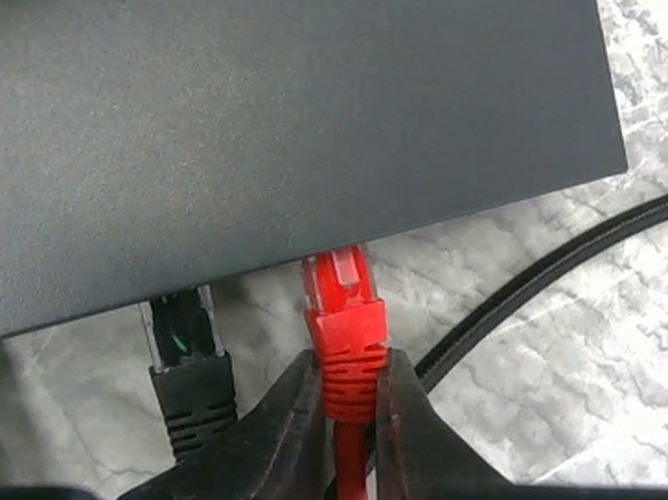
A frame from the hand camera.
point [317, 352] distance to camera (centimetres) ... 13.2
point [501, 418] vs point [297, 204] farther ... point [501, 418]
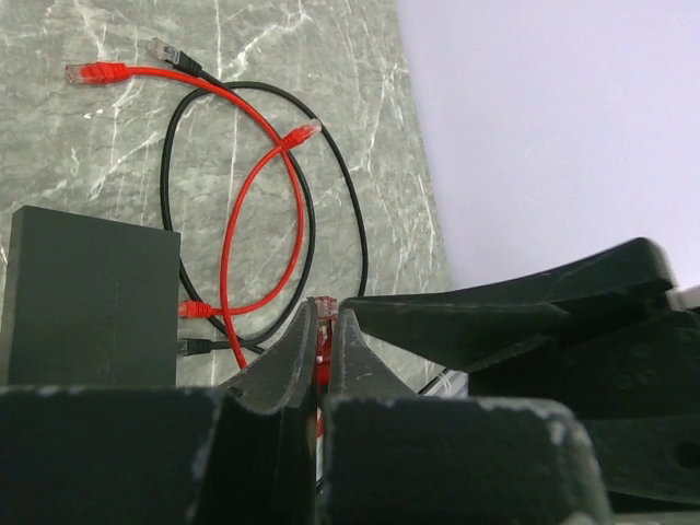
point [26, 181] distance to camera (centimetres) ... 27.1
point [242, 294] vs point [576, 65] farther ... point [576, 65]
